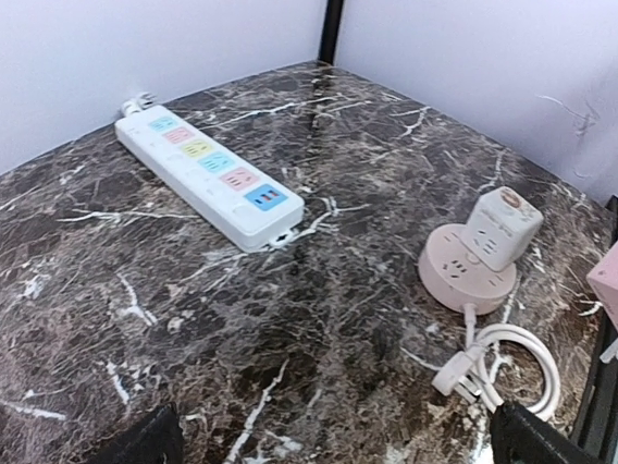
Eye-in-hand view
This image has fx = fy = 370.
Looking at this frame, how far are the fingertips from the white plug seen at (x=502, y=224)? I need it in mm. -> Around 279 millimeters
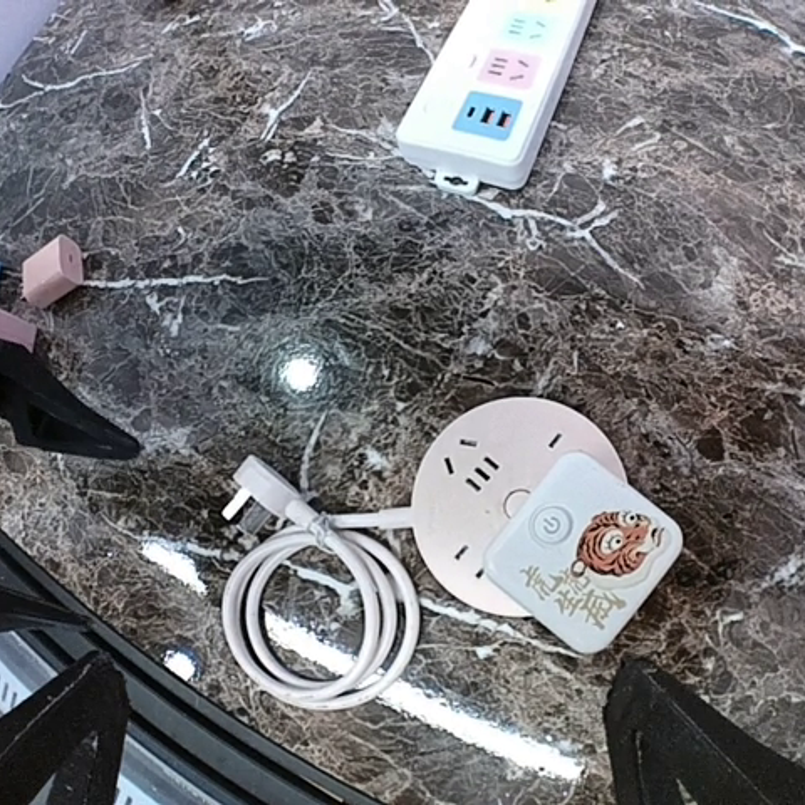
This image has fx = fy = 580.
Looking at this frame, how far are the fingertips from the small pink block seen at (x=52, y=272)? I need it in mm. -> Around 394 millimeters
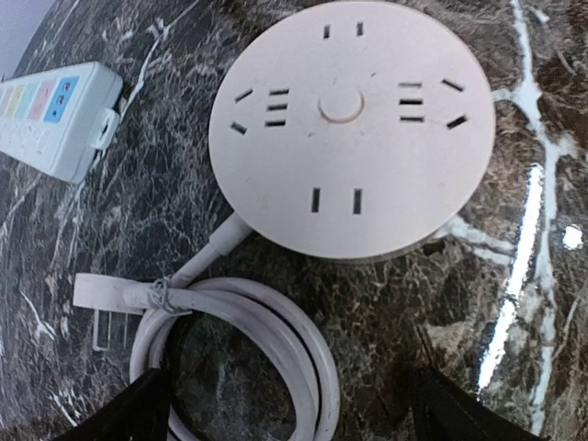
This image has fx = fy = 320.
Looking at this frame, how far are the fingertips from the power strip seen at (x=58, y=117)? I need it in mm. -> Around 206 millimeters
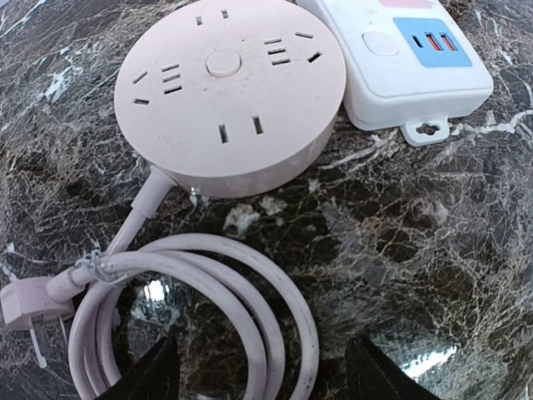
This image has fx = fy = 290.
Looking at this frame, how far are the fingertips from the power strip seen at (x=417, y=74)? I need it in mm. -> Around 126 millimeters
